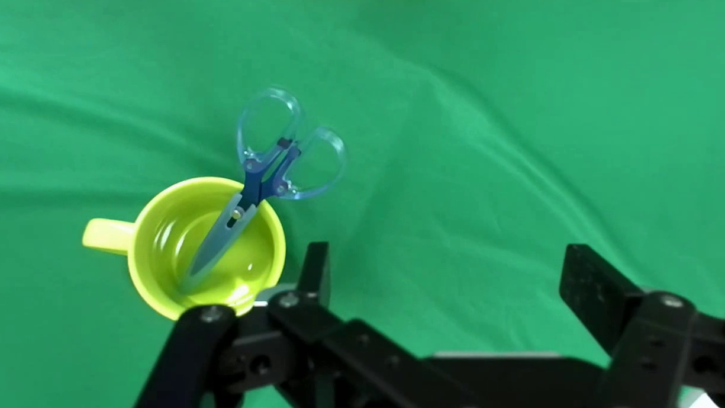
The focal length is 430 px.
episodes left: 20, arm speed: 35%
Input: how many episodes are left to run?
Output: There are 20 episodes left.
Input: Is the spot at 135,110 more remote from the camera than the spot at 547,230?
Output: No.
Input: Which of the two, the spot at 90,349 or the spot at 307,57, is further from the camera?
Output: The spot at 307,57, it's more distant.
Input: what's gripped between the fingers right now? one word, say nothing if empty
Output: Nothing
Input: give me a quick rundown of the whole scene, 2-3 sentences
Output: A yellow cup with a handle sits on a green cloth, with a pair of scissors resting in it blades down. The scissors have clear handles and blue-grey parts. Black gripper fingers come in from the bottom of the frame, and the right side of the cloth is mostly empty.
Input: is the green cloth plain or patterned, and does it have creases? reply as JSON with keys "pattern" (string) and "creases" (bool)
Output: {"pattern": "plain", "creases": true}
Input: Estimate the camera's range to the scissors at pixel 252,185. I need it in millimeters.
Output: Looks like 248mm.
